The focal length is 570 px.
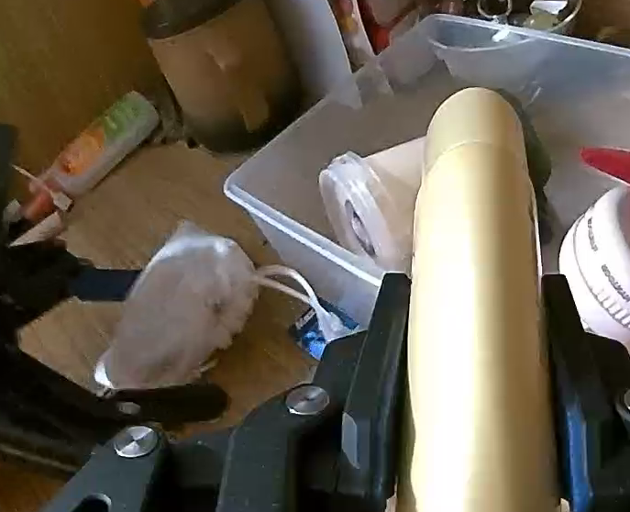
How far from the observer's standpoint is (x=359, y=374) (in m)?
0.086

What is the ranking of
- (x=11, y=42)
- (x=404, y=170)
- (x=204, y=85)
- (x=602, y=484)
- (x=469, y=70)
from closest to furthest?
1. (x=602, y=484)
2. (x=404, y=170)
3. (x=469, y=70)
4. (x=204, y=85)
5. (x=11, y=42)

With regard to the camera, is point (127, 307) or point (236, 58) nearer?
point (127, 307)

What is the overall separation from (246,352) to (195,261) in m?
0.056

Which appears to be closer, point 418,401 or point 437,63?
point 418,401

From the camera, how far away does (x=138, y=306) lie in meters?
0.267

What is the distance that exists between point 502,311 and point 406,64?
0.814 feet

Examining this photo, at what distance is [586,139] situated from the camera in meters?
0.282

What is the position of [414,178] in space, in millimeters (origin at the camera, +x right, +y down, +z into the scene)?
(42, -32, 232)

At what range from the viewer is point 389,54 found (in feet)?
0.950

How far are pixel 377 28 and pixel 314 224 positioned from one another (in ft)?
0.473

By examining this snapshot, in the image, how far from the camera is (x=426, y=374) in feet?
0.271

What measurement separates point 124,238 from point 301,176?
7.16 inches

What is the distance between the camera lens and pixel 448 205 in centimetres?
9.7

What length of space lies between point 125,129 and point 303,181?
0.247m

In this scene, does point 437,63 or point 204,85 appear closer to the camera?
point 437,63

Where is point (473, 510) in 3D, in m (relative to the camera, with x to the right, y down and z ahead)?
(0.018, 0.033, 0.065)

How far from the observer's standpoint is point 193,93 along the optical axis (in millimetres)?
371

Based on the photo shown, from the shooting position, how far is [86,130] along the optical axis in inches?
18.63

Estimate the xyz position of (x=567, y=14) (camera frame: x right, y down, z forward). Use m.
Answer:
(0.146, -0.143, 0.288)

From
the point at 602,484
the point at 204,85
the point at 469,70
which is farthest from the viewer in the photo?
the point at 204,85

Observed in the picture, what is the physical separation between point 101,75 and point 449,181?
46.3 centimetres

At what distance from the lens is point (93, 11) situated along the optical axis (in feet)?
1.471
